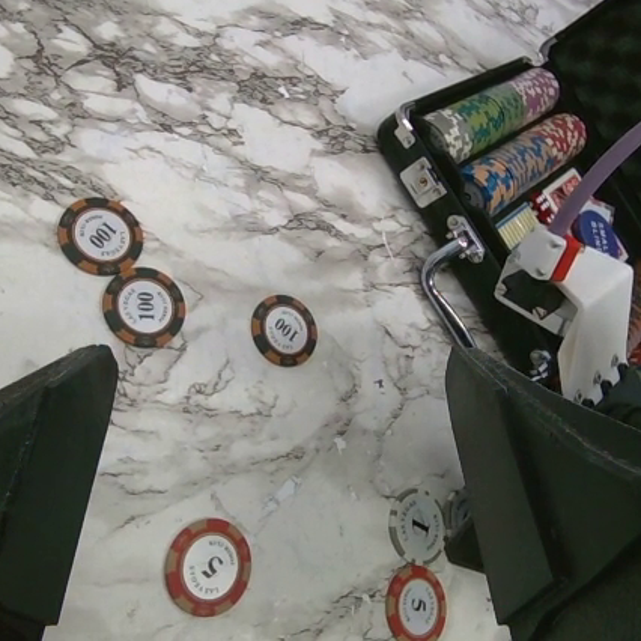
The blue poker chip at column 593, row 230 lies at roughly 46.4 cm from the camera.
Horizontally, the blue poker chip at column 593, row 230 is offset from the gripper to the right.
